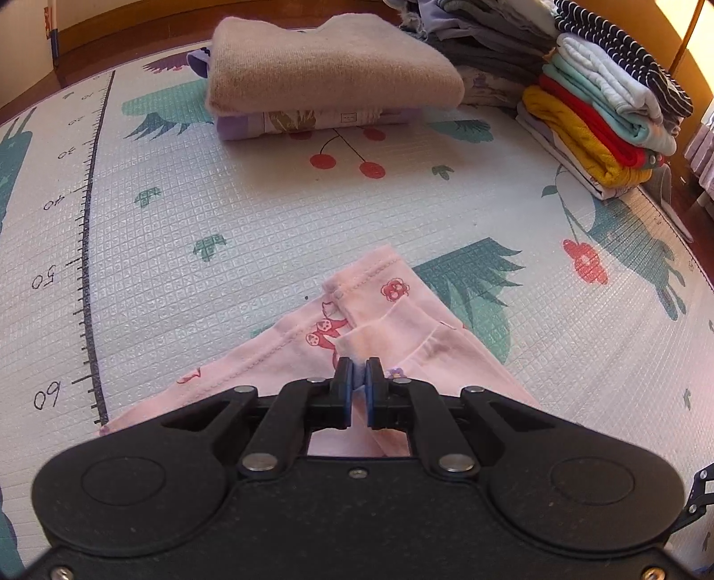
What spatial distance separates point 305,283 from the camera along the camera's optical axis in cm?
21.5

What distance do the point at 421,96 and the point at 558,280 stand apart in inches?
8.47

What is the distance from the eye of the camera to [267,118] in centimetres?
26.9

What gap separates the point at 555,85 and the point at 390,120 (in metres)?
0.254

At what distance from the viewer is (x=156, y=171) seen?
0.255 m

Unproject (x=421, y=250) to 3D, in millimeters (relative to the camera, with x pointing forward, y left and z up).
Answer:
(247, -47, 28)

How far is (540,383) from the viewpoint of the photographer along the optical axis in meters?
0.199

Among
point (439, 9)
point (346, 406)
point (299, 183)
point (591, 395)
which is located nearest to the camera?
point (346, 406)

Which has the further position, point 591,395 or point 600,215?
point 600,215

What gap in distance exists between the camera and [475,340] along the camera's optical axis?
192 mm

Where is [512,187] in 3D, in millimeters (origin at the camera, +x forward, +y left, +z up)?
(319, -164, 107)

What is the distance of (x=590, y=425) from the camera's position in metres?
0.184

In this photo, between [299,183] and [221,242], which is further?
[299,183]

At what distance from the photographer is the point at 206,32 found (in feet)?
2.179

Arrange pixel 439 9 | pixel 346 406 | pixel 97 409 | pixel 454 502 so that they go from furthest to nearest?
pixel 439 9 > pixel 97 409 > pixel 346 406 > pixel 454 502

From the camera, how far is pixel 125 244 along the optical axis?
209 mm

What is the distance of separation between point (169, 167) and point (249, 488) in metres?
0.301

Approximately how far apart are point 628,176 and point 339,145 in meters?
0.375

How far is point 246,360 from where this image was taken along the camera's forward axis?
0.583 ft

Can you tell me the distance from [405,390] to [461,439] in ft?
0.122

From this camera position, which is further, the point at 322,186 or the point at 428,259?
the point at 322,186

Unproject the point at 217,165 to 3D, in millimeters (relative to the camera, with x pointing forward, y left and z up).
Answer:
(269, 128, 111)

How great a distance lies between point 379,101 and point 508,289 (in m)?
0.204
